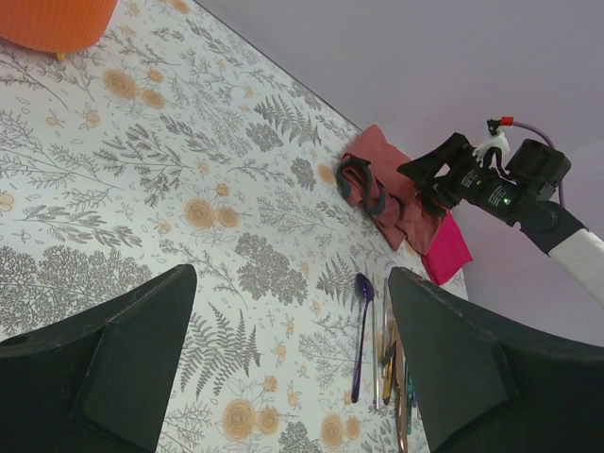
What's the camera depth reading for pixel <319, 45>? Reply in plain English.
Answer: As far as I can tell, pixel <319, 45> is 26.9 inches from the camera.
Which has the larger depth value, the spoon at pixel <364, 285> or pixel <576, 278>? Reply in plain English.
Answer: Of the spoon at pixel <364, 285> and pixel <576, 278>, the more remote from the camera is the spoon at pixel <364, 285>.
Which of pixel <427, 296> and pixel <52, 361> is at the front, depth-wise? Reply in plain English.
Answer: From the camera's viewpoint, the closer of pixel <427, 296> and pixel <52, 361> is pixel <52, 361>.
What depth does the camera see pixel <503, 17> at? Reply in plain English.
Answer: The camera sees pixel <503, 17> at a depth of 24.8 inches.
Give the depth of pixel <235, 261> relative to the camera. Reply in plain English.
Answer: Pixel <235, 261> lies at roughly 18.3 inches from the camera.
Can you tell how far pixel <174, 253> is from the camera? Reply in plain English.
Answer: The distance between the camera and pixel <174, 253> comes out to 16.2 inches.
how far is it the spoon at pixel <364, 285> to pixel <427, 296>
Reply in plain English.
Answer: Measured point to point, the spoon at pixel <364, 285> and pixel <427, 296> are 20.4 inches apart.
